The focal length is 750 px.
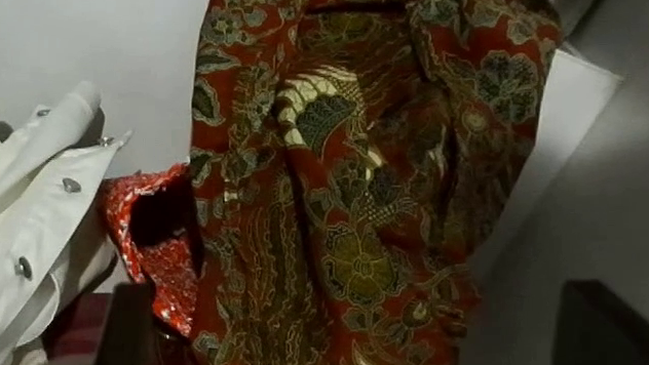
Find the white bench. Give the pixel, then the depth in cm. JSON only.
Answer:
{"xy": [72, 5], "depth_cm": 82.5}

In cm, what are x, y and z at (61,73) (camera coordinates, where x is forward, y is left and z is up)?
(85.8, 30.9, 13.0)

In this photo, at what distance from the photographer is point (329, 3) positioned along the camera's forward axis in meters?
0.803

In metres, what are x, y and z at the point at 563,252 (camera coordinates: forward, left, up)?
(0.836, -0.246, -0.076)

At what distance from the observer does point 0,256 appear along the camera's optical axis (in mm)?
515

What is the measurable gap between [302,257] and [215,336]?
102 millimetres

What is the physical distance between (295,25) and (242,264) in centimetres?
22.4

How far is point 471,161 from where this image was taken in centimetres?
75.4

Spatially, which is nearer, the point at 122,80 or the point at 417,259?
the point at 417,259

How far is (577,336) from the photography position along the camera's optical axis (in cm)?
15.8

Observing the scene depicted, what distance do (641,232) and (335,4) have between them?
1.201 feet

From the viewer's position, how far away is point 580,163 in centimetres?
86.9

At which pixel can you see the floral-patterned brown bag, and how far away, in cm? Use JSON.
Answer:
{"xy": [368, 160], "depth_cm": 66.6}

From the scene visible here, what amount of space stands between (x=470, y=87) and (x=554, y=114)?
4.91 inches

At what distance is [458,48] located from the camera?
32.37 inches

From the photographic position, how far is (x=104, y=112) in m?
0.878

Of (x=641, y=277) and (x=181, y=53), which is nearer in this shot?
(x=641, y=277)

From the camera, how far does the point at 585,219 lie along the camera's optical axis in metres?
0.821

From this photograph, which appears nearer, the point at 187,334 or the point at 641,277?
the point at 187,334
